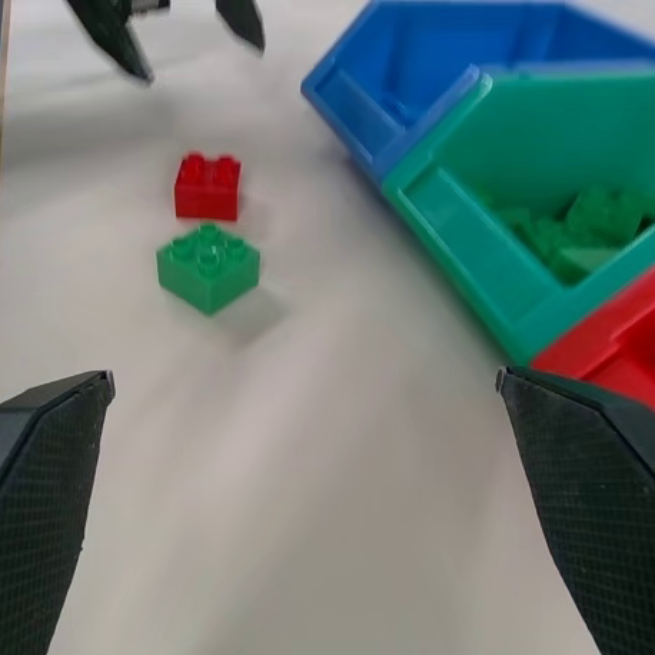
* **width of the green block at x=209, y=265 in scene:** 41 millimetres.
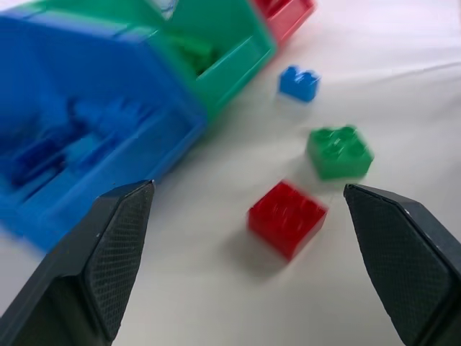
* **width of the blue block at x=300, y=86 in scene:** 23 millimetres.
